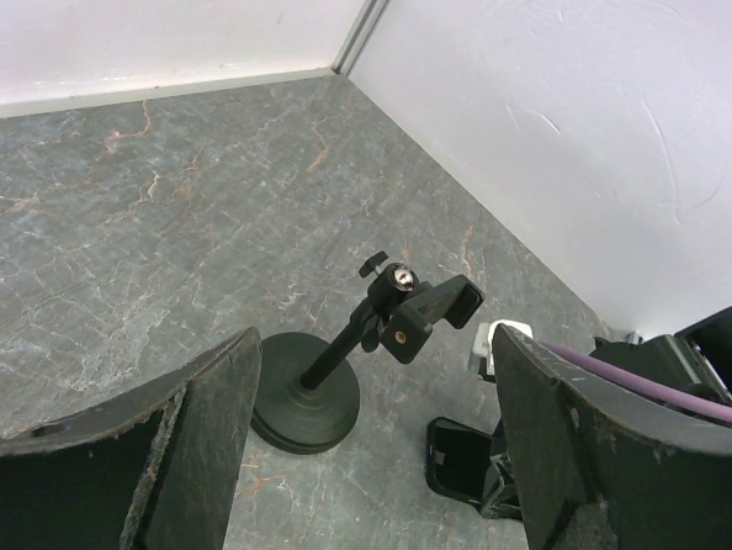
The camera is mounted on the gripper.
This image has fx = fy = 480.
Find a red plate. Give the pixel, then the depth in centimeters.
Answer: Not found.
